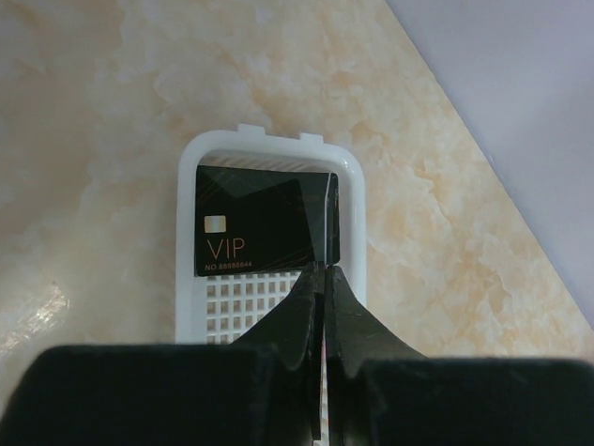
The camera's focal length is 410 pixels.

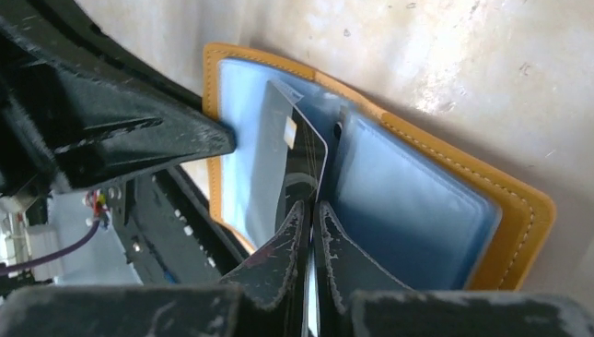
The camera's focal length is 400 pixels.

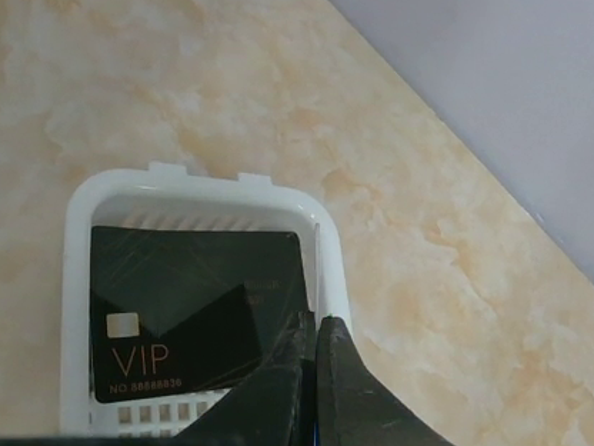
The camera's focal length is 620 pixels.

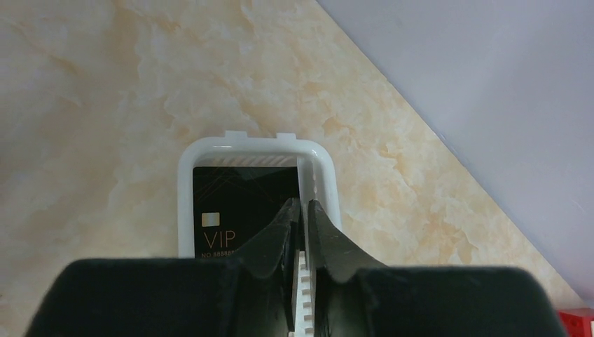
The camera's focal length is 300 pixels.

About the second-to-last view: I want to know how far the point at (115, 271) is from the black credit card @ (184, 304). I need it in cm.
2.8
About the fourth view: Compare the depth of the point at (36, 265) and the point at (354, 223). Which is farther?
point at (354, 223)
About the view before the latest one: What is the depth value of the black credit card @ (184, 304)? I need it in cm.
23.1
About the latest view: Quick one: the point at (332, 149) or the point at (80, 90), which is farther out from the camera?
point at (332, 149)
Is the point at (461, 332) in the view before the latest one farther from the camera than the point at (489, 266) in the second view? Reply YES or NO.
YES.
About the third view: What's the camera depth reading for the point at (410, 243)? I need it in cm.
32.7
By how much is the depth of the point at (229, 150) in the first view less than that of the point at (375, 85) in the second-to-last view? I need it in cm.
15.1
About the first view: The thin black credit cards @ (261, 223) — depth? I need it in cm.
22.2
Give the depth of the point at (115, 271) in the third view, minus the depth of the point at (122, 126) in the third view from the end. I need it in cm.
3.5
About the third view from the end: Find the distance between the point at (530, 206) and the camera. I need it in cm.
9.7
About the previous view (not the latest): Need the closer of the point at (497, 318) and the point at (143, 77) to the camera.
point at (143, 77)
